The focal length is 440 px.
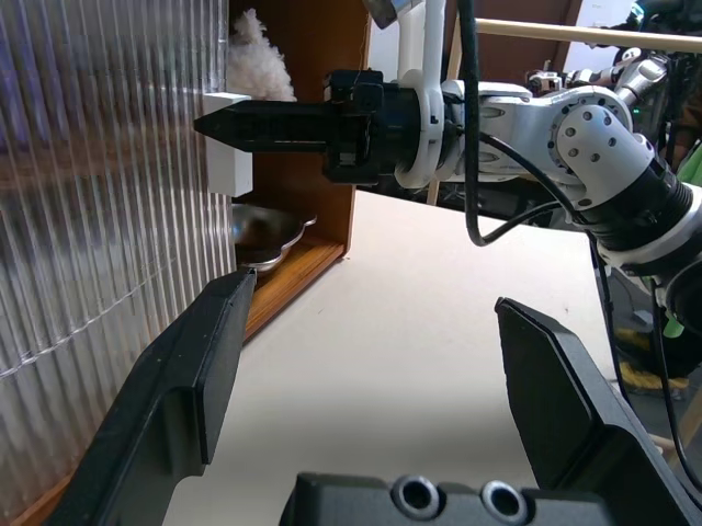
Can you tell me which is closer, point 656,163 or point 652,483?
point 652,483

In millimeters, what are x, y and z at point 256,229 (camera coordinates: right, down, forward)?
(-99, -37, 453)

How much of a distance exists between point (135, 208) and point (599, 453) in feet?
0.69

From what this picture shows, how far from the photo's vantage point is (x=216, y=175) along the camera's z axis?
0.827ft

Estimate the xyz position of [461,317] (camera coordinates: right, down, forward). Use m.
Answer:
(0.102, 0.049, 0.406)

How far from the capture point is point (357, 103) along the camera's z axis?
0.21 metres

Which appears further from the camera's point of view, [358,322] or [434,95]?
[358,322]

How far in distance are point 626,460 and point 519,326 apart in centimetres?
3.5

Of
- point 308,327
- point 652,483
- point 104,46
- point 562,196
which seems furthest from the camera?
point 308,327

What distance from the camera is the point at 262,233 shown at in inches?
17.75

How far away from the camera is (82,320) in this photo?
192 millimetres

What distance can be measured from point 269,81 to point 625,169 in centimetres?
25.0

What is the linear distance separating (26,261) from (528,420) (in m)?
0.18

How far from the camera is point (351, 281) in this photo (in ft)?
1.47

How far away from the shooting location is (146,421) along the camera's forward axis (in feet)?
0.20

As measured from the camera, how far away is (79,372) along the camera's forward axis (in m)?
0.20

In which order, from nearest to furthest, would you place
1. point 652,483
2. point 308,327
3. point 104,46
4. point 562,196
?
point 652,483, point 104,46, point 562,196, point 308,327

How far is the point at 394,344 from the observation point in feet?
1.19

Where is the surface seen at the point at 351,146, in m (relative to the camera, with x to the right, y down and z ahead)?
(0.000, -0.062, 0.224)

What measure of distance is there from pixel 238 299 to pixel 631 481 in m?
0.07

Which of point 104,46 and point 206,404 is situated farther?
point 104,46

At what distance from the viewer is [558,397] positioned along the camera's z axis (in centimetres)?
7.8

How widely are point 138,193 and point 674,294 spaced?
30.8cm
